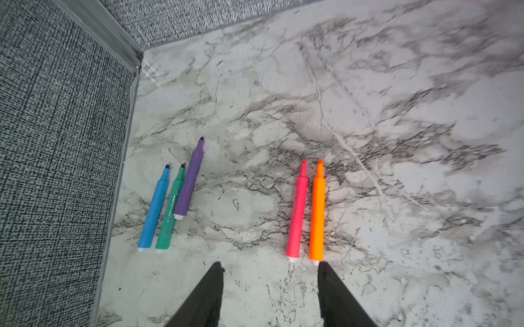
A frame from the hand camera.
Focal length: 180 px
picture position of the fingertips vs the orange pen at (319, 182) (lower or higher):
lower
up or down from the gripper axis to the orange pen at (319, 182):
down
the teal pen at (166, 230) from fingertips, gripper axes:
left by 145 mm, down by 107 mm, forward by 132 mm
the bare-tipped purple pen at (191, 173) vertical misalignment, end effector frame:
down by 46 mm
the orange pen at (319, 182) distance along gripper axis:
139 mm
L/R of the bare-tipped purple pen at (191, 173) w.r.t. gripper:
left
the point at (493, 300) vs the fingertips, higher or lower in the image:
lower
